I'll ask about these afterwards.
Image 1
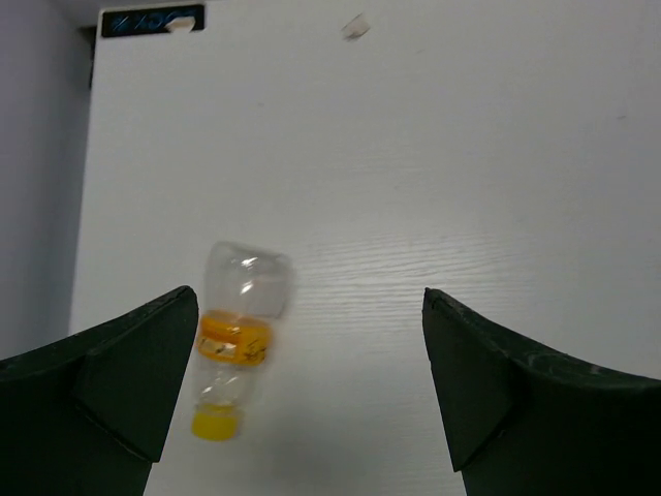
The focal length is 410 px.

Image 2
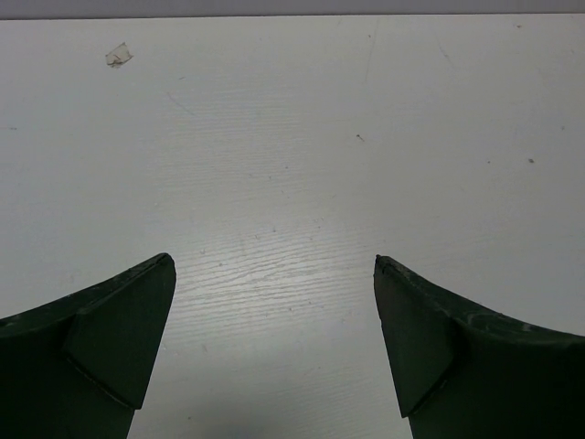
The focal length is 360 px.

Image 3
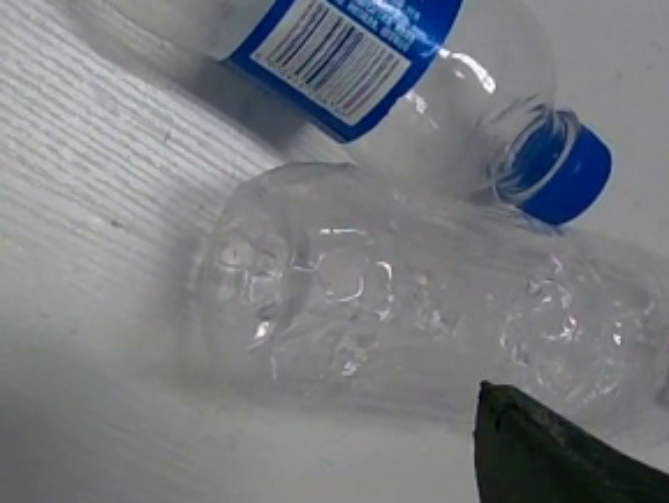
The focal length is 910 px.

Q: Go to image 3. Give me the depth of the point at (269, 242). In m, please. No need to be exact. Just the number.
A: 0.22
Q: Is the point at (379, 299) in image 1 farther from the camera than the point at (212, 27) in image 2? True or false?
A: false
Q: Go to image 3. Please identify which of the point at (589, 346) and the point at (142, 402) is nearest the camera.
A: point at (142, 402)
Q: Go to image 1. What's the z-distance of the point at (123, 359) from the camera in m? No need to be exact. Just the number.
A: 0.10
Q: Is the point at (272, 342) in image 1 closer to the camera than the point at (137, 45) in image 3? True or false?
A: false
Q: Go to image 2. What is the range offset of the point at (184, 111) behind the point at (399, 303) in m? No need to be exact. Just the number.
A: 0.25
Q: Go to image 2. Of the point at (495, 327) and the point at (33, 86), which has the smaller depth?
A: point at (495, 327)
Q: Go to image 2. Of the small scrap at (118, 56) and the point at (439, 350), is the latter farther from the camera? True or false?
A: false
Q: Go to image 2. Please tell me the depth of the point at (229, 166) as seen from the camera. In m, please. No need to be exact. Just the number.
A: 0.35
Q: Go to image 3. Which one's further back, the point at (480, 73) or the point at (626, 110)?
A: point at (626, 110)
